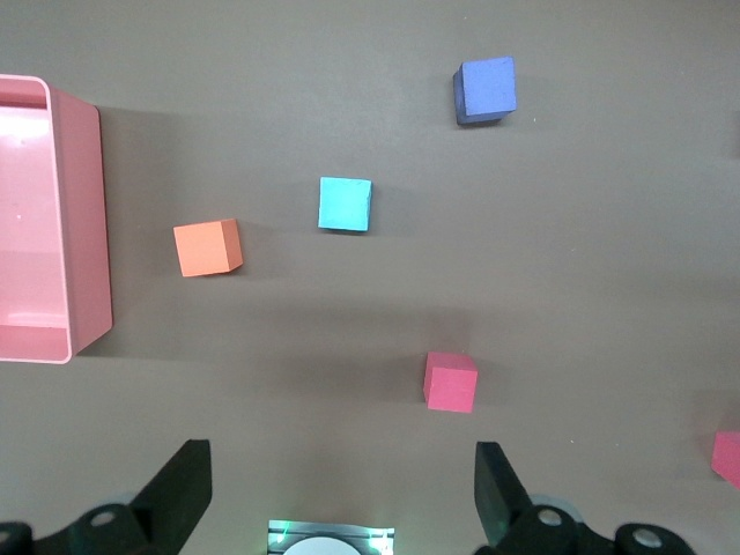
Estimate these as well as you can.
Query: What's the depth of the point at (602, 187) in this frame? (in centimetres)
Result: 59.0 centimeters.
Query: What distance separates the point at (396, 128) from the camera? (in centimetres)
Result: 57.5 centimeters.
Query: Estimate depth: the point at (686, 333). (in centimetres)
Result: 62.9 centimeters.
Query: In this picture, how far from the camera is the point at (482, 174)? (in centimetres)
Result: 58.6 centimeters.
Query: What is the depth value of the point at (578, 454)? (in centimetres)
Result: 66.5 centimeters.
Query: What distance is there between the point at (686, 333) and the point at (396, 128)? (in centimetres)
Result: 49.7 centimeters.
